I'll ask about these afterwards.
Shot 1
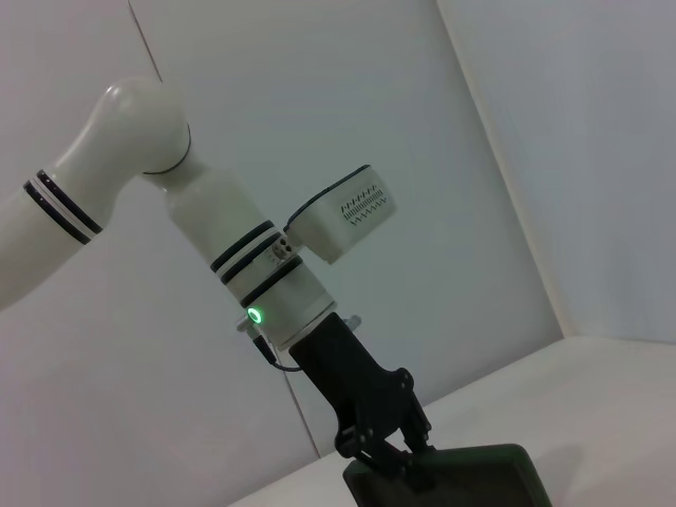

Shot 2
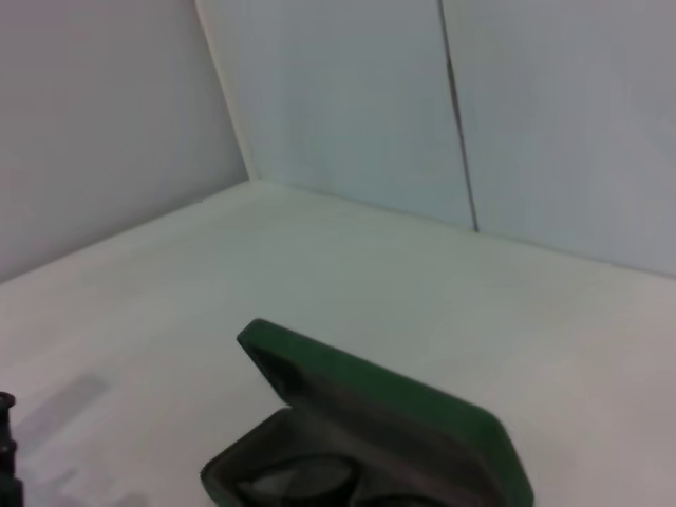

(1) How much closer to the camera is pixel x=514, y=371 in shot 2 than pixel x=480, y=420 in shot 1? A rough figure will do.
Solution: 34 cm
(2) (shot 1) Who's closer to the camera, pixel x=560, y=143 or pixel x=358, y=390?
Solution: Pixel x=358, y=390
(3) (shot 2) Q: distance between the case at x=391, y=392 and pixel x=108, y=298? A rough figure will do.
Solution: 37 cm
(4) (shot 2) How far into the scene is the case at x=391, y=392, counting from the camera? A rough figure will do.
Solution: 28 cm
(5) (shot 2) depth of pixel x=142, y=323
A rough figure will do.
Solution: 51 cm
